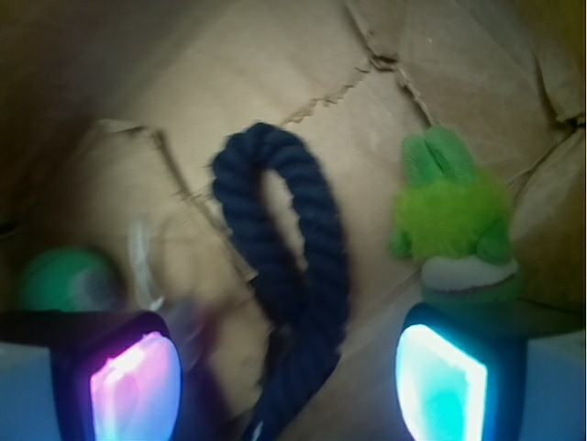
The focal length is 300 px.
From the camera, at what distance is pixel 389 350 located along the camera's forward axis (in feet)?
0.466

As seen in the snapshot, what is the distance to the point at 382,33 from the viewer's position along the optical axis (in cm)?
12.9

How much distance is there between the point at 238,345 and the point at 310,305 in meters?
0.045

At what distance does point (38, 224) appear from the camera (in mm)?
154

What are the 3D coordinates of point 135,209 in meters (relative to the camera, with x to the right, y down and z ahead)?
(-0.071, -0.007, 0.148)

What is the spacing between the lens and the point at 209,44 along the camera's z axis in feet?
0.461

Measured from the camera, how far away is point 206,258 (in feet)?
0.479

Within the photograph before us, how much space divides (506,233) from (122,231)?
0.165 meters

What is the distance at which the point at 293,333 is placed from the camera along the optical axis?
0.420 ft

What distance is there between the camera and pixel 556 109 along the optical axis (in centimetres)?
11.6

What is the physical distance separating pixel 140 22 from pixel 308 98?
0.088m

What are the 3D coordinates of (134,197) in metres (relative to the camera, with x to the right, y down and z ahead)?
(-0.072, -0.014, 0.148)

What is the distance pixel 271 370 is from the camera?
13.1cm

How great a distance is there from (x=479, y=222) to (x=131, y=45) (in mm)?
169

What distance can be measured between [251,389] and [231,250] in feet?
0.222

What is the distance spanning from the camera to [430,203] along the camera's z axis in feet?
0.358

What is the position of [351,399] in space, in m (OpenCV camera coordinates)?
(0.036, 0.086, 0.146)

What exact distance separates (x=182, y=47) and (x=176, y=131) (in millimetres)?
41
